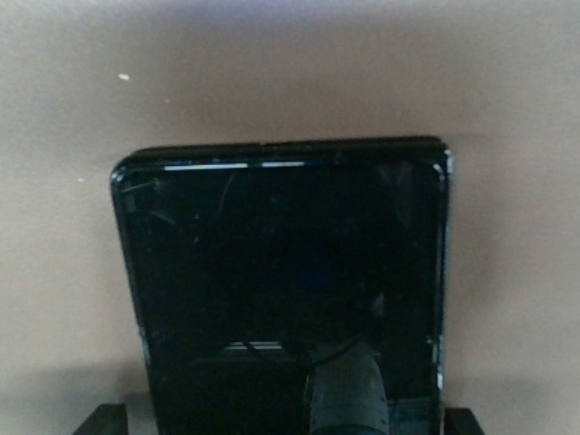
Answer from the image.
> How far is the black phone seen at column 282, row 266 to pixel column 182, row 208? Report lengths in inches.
1.0 in
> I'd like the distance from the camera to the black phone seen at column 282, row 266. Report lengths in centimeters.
11.7 cm
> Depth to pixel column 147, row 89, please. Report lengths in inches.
4.6 in
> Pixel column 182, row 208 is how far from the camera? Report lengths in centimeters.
11.4 cm
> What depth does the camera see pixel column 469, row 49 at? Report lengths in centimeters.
10.9 cm
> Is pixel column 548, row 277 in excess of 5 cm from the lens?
Yes
